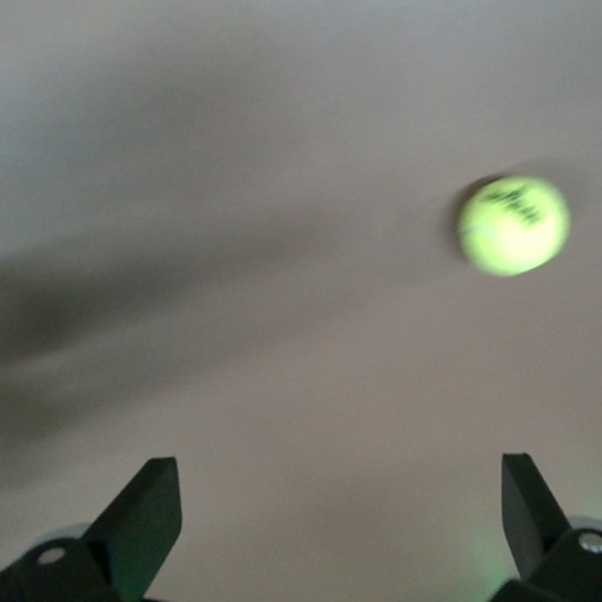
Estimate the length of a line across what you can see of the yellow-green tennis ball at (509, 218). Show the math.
Real size: about 6.7 cm
Edge pixels: (491, 181), (534, 267)
Apparent size = sqrt((534 - 491)^2 + (267 - 181)^2) = 96 px
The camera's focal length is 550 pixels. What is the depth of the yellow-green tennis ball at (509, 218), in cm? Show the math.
Distance = focal length * real size / apparent size = 550 * 6.7 / 96 = 38.4 cm
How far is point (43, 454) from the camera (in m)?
0.47
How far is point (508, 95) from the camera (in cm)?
38.2
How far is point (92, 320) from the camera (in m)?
0.42
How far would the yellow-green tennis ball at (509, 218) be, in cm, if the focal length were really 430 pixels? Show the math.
Distance = focal length * real size / apparent size = 430 * 6.7 / 96 = 30.0 cm
